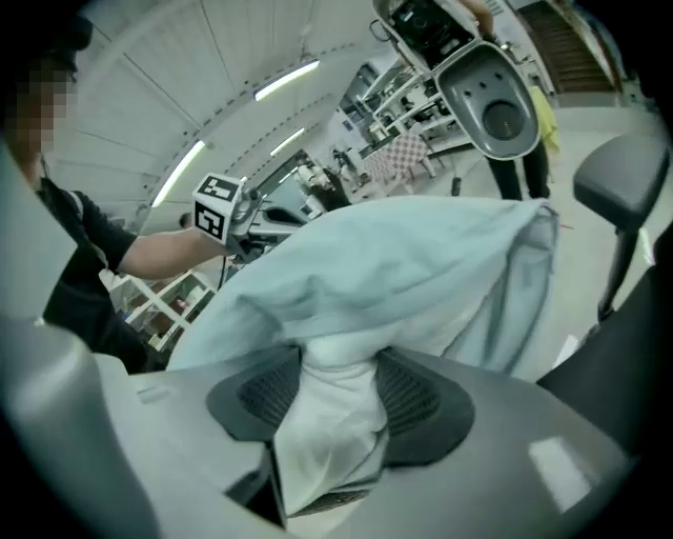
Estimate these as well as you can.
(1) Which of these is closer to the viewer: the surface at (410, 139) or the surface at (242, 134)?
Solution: The surface at (410, 139).
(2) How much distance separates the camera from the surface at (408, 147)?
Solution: 1.70 m.
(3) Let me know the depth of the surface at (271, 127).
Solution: 2.97 m.
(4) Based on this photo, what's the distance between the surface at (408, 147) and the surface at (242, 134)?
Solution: 3.28 m.
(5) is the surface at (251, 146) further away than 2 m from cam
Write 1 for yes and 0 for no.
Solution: 1
